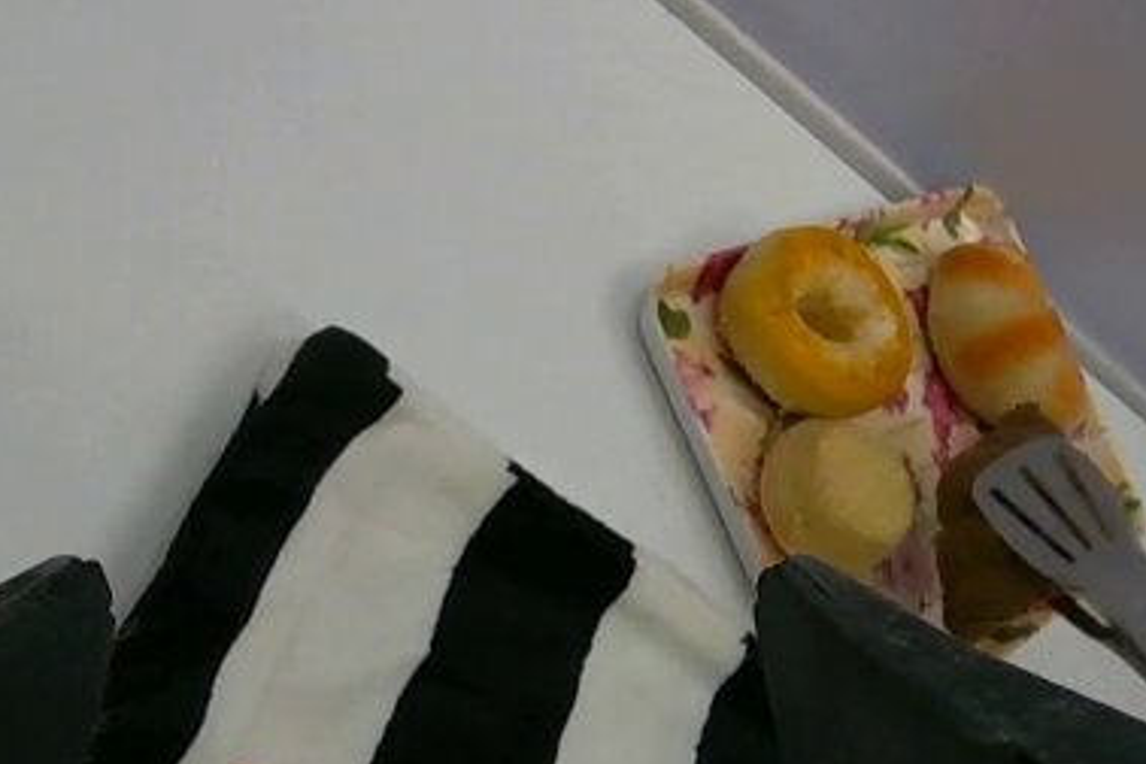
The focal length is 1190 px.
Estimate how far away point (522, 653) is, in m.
0.401
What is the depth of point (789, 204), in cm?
56.9
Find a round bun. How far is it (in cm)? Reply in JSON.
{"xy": [841, 486], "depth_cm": 46.9}
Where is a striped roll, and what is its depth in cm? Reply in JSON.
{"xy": [998, 328], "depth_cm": 56.4}
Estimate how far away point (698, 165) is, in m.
0.539
